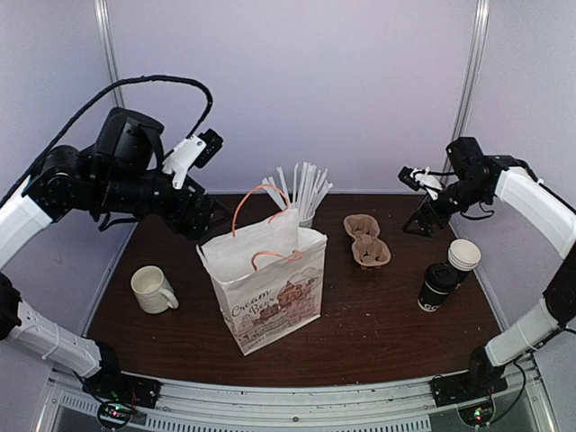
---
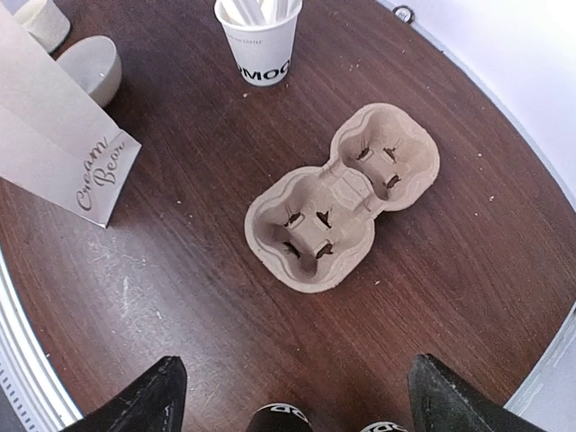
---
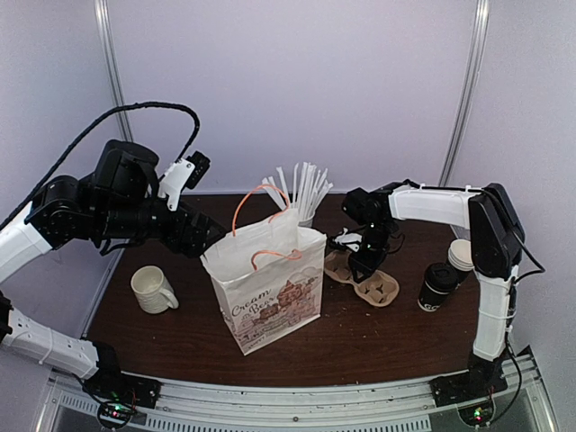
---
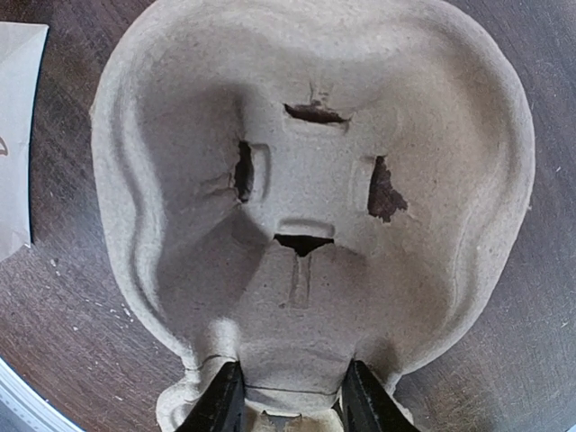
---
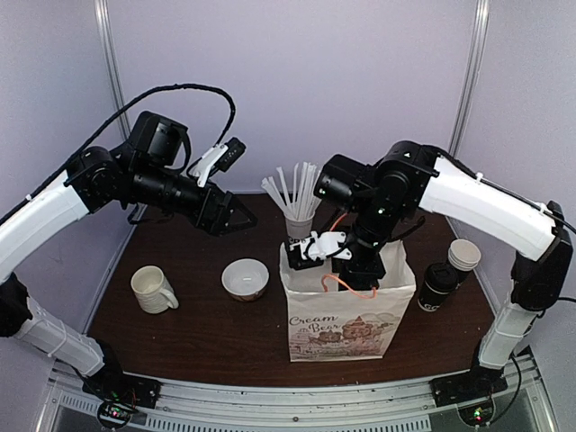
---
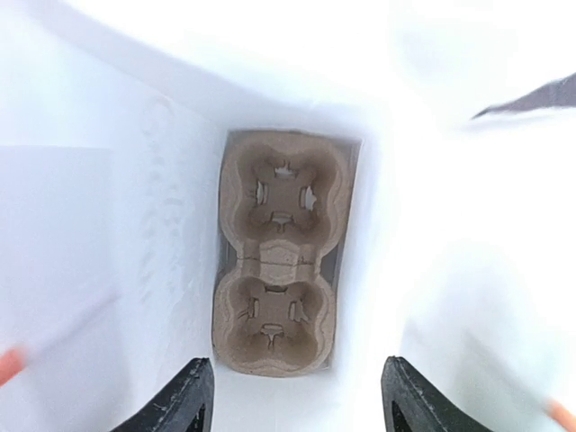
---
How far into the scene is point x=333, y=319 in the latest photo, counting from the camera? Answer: approximately 0.259m
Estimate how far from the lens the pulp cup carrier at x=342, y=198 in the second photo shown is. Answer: approximately 0.281m
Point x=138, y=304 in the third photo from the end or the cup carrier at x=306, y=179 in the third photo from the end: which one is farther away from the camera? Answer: the cup carrier at x=306, y=179 in the third photo from the end
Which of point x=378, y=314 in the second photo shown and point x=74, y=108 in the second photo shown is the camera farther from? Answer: point x=378, y=314 in the second photo shown
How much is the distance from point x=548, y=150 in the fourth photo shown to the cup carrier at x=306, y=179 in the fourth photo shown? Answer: approximately 0.105m
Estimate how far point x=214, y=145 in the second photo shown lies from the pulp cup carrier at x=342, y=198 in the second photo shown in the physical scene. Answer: approximately 0.160m
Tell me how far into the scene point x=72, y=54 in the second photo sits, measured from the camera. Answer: approximately 0.308m
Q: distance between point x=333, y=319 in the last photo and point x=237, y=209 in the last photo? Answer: approximately 0.128m
